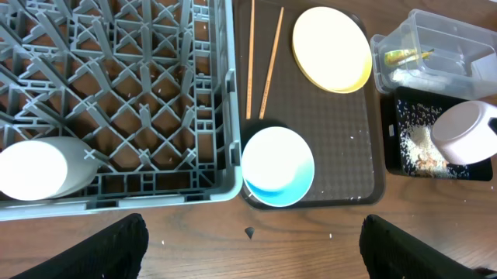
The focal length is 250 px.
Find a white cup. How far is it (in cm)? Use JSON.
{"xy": [47, 170], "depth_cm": 23.9}
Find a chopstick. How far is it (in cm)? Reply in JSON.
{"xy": [278, 28], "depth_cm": 48.3}
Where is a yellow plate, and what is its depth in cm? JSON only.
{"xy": [331, 53], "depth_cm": 51.3}
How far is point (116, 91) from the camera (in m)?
0.36
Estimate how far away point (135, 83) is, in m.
0.37
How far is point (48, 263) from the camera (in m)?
0.06
